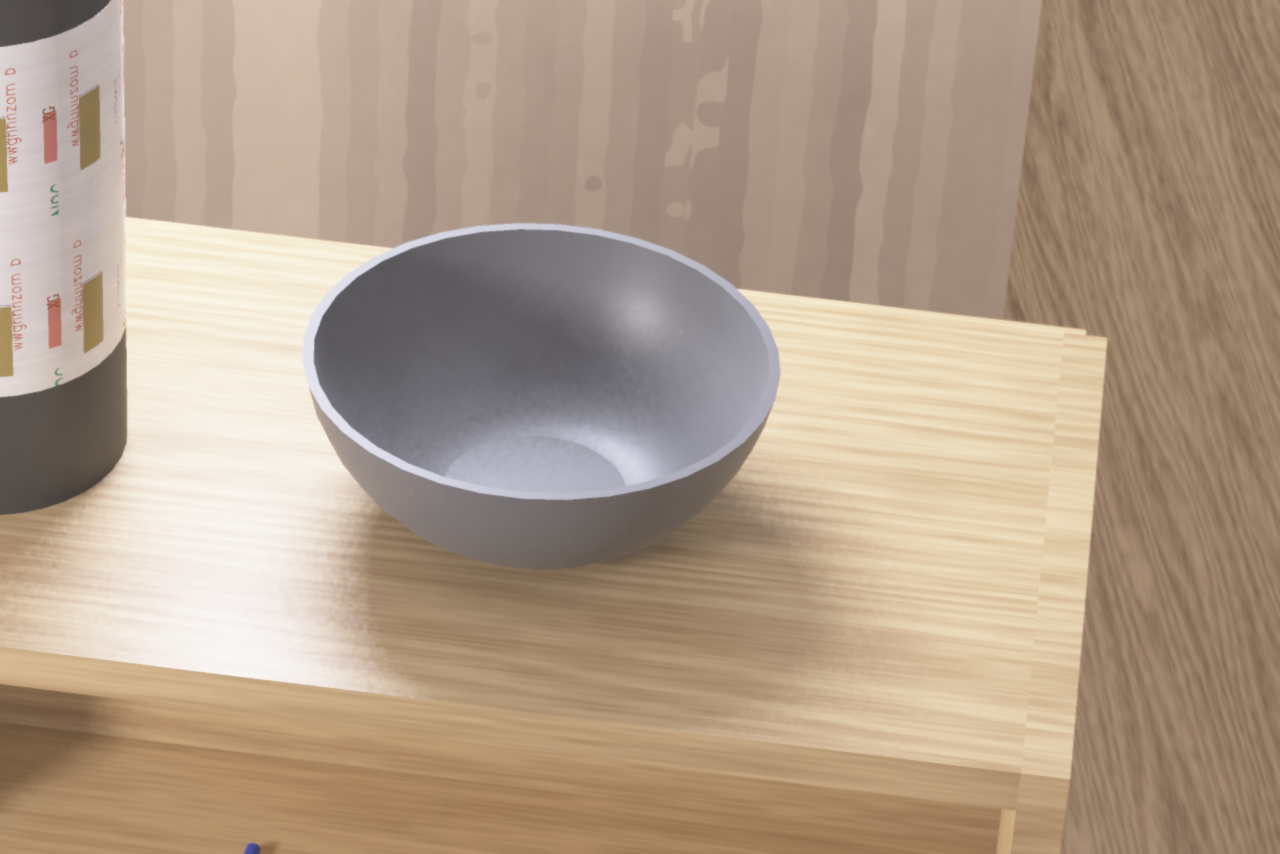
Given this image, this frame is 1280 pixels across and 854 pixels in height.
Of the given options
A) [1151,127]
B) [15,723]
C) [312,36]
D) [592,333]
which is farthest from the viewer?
[1151,127]

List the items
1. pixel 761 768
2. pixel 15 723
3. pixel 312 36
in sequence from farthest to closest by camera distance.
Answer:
pixel 312 36 → pixel 15 723 → pixel 761 768

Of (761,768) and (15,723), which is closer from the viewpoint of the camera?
(761,768)

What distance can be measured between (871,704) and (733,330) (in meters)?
0.124

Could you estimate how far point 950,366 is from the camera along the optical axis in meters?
1.370

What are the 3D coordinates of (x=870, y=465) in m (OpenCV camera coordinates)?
(0.065, 0.011, 1.328)

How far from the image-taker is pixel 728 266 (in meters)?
2.007

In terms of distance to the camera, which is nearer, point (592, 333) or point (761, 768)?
point (761, 768)

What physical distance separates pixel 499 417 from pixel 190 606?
0.386ft

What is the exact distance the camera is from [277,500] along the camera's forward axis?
4.265 feet

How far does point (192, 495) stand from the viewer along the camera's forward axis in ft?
4.264

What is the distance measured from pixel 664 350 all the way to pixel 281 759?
10.42 inches

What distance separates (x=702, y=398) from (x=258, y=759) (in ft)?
0.904

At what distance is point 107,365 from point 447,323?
0.102 metres

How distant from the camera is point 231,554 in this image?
4.196 feet

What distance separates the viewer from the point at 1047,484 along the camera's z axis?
4.348ft

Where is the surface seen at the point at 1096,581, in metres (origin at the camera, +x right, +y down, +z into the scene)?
(0.342, 0.116, 3.509)

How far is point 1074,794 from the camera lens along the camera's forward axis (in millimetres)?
3307

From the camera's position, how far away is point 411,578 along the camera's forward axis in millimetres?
1275

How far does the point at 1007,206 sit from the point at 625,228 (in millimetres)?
164

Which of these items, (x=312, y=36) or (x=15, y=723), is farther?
(x=312, y=36)

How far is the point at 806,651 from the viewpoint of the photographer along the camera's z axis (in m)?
1.258

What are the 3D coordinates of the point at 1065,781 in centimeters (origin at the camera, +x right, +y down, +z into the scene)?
(11.1, 9.2, 122.1)
